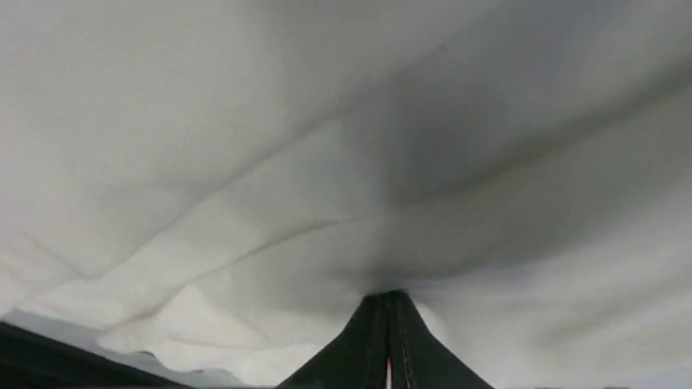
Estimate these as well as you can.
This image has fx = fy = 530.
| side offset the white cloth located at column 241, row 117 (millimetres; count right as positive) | -29 |
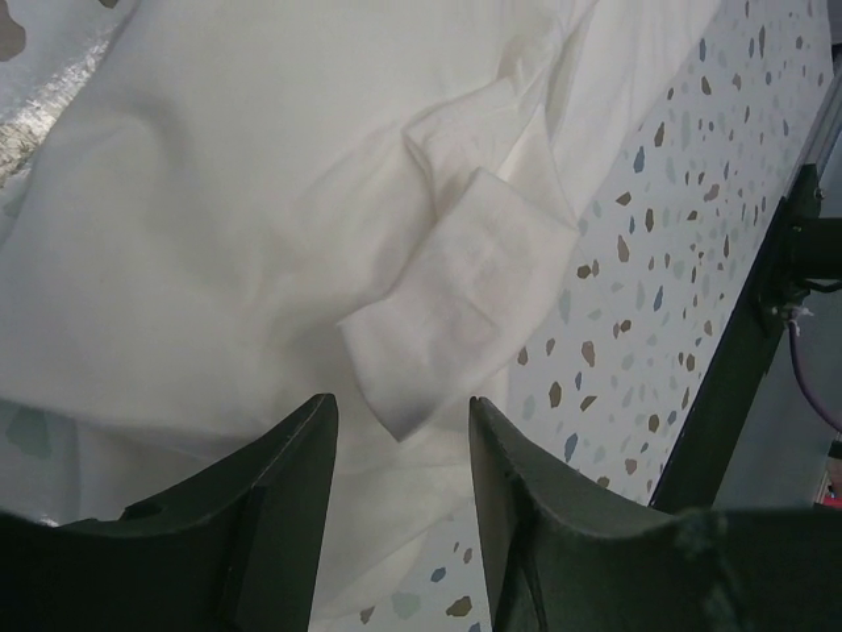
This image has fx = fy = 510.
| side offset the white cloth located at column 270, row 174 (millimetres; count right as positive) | -38 |
